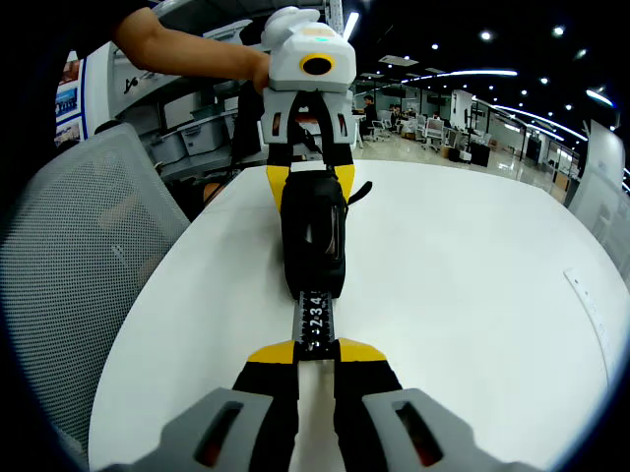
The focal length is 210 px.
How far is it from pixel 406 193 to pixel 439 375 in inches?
11.58

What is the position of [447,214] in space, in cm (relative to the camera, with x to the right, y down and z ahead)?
(19.3, -4.3, 26.9)

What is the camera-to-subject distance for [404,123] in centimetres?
430.9

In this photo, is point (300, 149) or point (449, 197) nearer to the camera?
point (449, 197)

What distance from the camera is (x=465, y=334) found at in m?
0.123

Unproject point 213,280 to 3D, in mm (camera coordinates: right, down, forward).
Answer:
(-104, 37, 185)

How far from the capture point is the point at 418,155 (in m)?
3.424

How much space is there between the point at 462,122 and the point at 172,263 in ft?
19.735

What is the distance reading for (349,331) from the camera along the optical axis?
0.459 feet

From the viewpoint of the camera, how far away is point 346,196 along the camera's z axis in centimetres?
19.2

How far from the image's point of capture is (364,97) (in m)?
4.514

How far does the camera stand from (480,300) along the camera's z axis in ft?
0.478

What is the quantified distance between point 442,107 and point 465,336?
6.635m

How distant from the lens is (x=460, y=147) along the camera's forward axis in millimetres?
3436

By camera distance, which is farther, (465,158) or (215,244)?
(465,158)

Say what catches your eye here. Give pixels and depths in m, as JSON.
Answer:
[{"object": "blade", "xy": [315, 321], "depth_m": 0.134}, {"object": "black tape measure", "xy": [313, 241], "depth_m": 0.147}]

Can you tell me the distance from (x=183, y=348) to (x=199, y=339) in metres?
0.017

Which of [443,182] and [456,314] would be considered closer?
[456,314]
